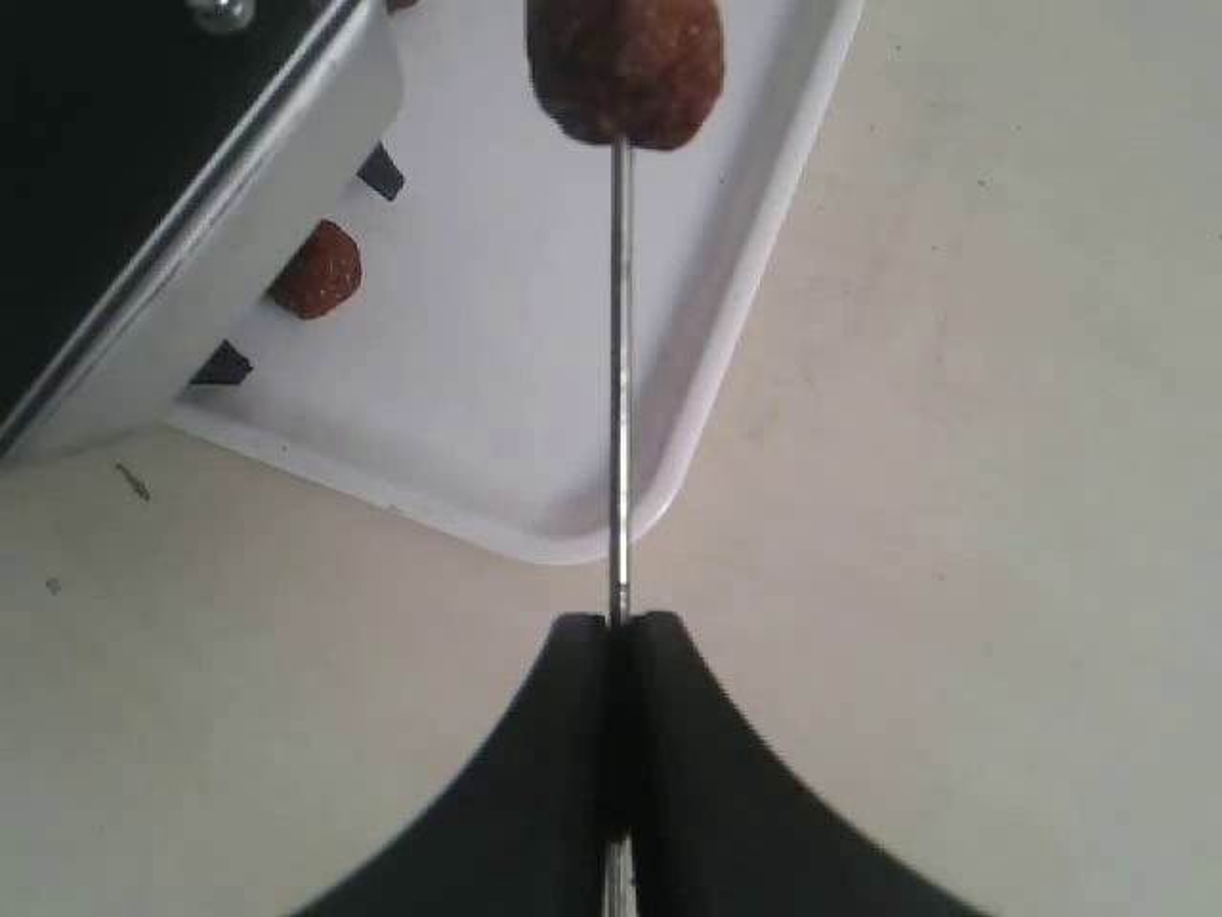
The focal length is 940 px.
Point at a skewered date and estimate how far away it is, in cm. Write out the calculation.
Pixel: (621, 67)
Edge pixels: (531, 75), (722, 75)
Span in the image = 722 − 531 = 191 px
Actual span ≈ 2.1 cm
Distance from the camera = focal length × actual span ÷ span in the image = 940 × 2.1 ÷ 191 = 10.3 cm
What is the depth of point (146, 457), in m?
0.247
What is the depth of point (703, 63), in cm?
10.2
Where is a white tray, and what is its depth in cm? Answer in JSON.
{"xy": [443, 400], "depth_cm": 23.8}
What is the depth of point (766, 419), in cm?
22.8
